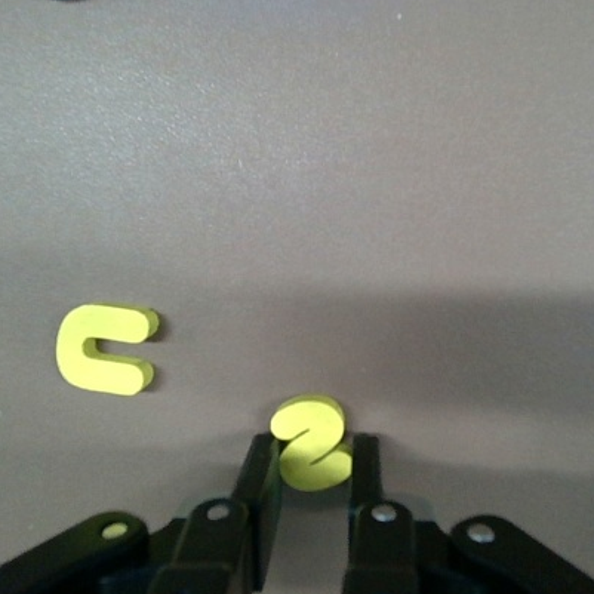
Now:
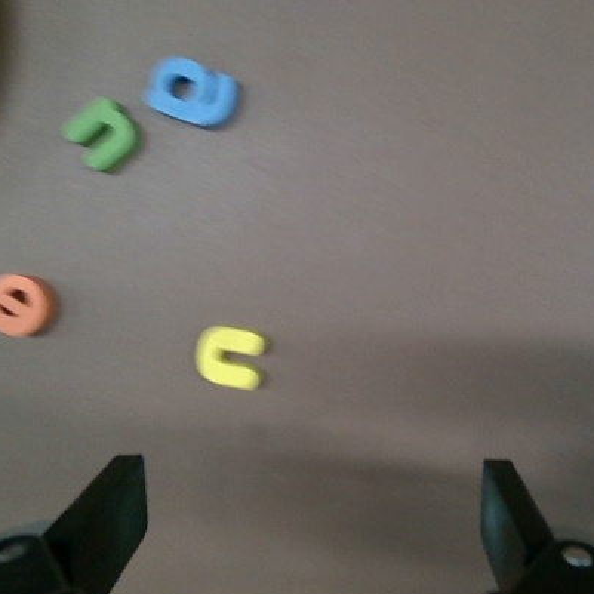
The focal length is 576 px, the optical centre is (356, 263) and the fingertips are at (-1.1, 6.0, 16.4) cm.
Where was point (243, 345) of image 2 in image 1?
[124, 330]
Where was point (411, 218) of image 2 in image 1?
[374, 134]
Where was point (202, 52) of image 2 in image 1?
out of view
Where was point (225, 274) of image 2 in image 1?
[95, 223]
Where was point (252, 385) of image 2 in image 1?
[137, 388]
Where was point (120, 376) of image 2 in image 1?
out of view
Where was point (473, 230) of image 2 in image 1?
[466, 151]
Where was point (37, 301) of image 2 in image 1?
out of view
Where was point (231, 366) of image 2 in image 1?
[106, 360]
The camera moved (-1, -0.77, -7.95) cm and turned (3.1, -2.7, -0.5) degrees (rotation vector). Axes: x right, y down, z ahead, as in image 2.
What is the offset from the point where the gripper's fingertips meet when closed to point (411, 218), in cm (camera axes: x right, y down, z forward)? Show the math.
Match in image 1: (374, 134)
Lens distortion: small
Without the rotation = (374, 134) rotated by (-3.1, 2.7, 0.5) degrees = (402, 166)
Shift in y = 166 − 218 = -52 px
Pixels from centre = 166 − 263 = -97 px
Depth = (focal length × move down − pixels from centre × move ahead) ÷ shift = (576 × (-0.77) − (-97) × (-7.95)) ÷ (-52) = (-443.52 − 771.15) ÷ (-52) = -1214.67 ÷ (-52) = 23.4 cm
Right of the camera = (x − centre x) × depth ÷ focal length = (411 − 356) × 23.4 ÷ 576 = 2.2 cm
Down from the camera = (y − centre y) × depth ÷ focal length = (218 − 263) × 23.4 ÷ 576 = -1.8 cm
Offset = (right, down, depth) − fingertips = (2.2, -1.8, 23.4) − (-1.1, 6.0, 16.4) = (3.3, -7.8, 7.0) cm
Is that point where the fingertips would close? no
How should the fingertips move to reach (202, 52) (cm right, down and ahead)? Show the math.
Match in image 1: out of view, so can't triangulate
Estimated depth ≈ 23.9 cm
Right of the camera = (x − centre x) × depth ÷ focal length = (202 − 356) × 23.9 ÷ 576 = -6.4 cm
Down from the camera = (y − centre y) × depth ÷ focal length = (52 − 263) × 23.9 ÷ 576 = -8.8 cm
Offset = (right, down, depth) − fingertips = (-6.4, -8.8, 23.9) − (-1.1, 6.0, 16.4) = (-5.3, -14.8, 7.5) cm
Is that point where the fingertips would close? no
